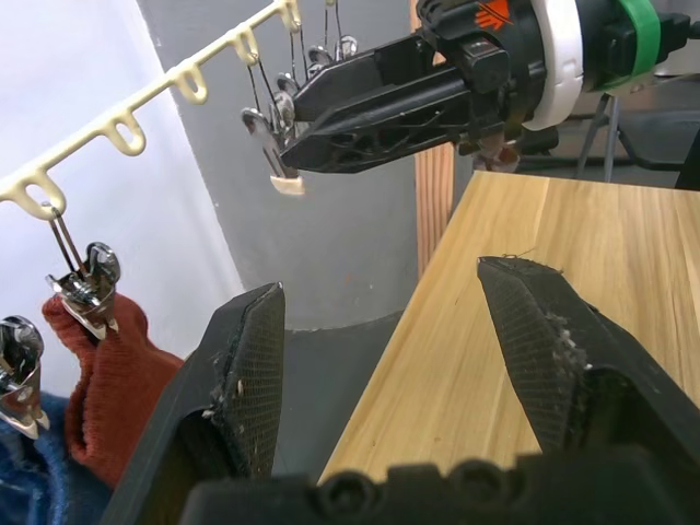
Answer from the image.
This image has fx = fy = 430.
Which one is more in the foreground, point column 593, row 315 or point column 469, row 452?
point column 593, row 315
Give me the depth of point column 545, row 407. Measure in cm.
7.4 centimeters
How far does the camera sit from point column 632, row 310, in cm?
37.2 centimeters
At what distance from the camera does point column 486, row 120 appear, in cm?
16.6 centimeters
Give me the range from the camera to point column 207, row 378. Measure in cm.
6.7 centimeters
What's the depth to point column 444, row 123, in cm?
15.9 centimeters
